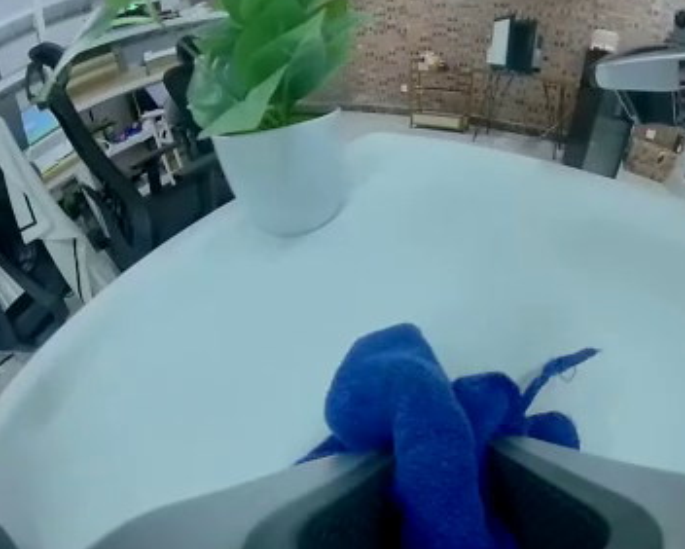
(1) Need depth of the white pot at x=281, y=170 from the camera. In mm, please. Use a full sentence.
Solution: The distance from the camera to the white pot at x=281, y=170 is 201 mm.
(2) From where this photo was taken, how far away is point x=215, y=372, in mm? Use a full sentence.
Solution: The z-distance from the camera to point x=215, y=372 is 156 mm.
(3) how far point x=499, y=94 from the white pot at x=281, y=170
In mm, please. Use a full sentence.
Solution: The distance from point x=499, y=94 to the white pot at x=281, y=170 is 3743 mm.
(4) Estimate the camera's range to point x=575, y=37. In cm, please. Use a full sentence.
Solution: The range from the camera to point x=575, y=37 is 193.1 cm.
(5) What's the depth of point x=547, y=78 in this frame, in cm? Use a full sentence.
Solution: From the viewpoint of this photo, point x=547, y=78 is 234.3 cm away.
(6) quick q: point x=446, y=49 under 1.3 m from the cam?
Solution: no
